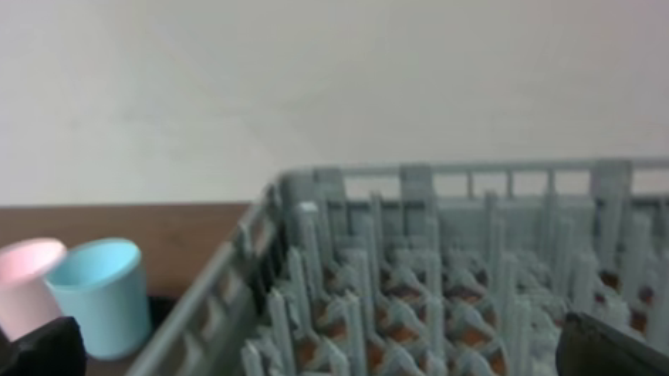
Taking depth into account, what's the distance between point (323, 231) and point (152, 318)? Answer: roughly 0.187 meters
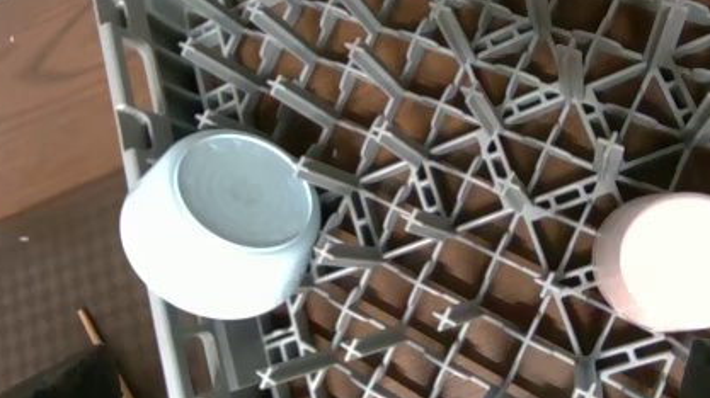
Taking depth into account, what's the distance between point (74, 245) and point (373, 56)? Answer: roughly 0.326 meters
